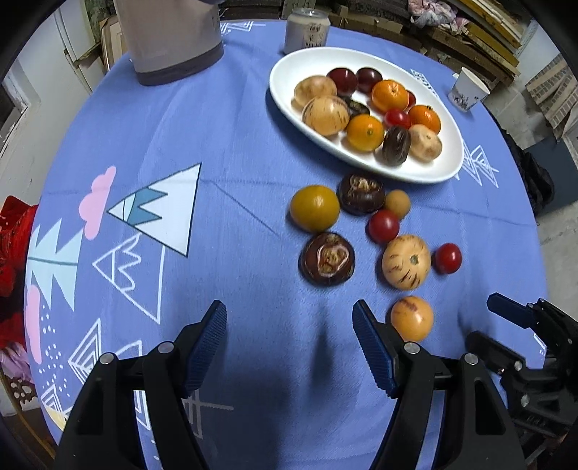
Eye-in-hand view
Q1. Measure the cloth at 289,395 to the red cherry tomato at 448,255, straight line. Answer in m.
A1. 0.185 meters.

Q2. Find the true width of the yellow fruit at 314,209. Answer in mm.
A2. 37 millimeters.

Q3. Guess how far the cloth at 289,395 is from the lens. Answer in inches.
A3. 5.8 inches.

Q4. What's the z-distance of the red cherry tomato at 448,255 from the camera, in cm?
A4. 16.9 centimeters.

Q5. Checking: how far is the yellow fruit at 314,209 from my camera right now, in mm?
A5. 155 millimeters.

